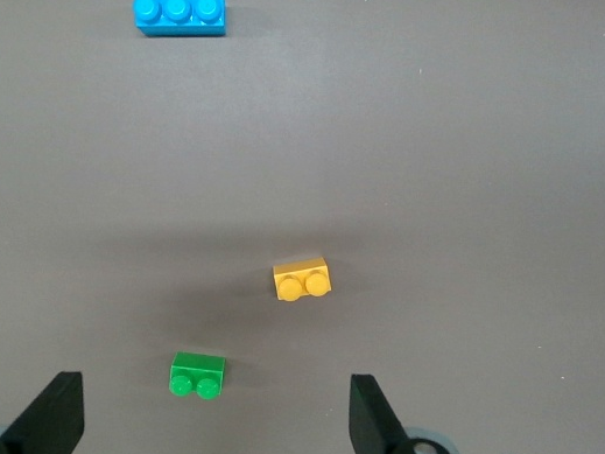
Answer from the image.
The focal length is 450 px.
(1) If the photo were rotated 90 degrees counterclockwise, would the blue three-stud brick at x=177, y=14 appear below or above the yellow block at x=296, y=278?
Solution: Below
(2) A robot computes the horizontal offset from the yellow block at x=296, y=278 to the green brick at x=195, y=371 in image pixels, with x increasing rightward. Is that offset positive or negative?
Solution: Negative
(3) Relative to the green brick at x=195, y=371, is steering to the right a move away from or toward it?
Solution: Away from
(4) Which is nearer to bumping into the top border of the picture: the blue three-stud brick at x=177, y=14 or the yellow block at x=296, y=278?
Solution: The blue three-stud brick
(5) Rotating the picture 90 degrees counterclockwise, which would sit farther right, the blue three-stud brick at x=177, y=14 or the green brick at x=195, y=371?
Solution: The green brick
